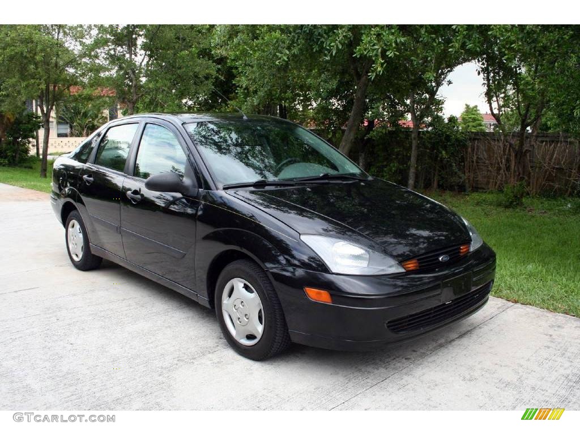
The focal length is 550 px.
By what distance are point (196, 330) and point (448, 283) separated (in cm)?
195

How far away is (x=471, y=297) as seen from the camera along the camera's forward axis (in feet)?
12.4

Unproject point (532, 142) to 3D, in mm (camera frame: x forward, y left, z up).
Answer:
(12477, -5541, 1718)

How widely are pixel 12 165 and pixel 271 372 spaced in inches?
1034

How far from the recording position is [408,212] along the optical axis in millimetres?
3896

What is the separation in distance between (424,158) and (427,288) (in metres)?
11.4

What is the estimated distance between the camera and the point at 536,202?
11.6m

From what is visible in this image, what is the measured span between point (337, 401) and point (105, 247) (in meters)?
3.01

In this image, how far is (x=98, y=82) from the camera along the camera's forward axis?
15609 millimetres

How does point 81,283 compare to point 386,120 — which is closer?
point 81,283

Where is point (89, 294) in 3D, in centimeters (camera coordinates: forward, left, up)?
(508, 187, -71)

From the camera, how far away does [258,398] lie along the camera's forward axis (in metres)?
3.18

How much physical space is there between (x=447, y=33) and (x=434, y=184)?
26.0 ft

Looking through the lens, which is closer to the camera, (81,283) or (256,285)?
(256,285)

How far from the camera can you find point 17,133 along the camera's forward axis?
2597 cm

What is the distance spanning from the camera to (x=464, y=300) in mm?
3699

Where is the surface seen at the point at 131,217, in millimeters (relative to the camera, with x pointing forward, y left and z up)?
(4648, 1355, 2)

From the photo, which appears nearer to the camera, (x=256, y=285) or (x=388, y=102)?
(x=256, y=285)

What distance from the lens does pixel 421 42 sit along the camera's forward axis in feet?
23.6

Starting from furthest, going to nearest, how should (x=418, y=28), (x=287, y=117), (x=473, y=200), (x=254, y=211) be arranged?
(x=287, y=117) → (x=473, y=200) → (x=418, y=28) → (x=254, y=211)

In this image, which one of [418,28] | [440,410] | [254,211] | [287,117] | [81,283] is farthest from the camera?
[287,117]

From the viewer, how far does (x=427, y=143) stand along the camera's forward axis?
13.9 metres

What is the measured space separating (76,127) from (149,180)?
57.9 metres
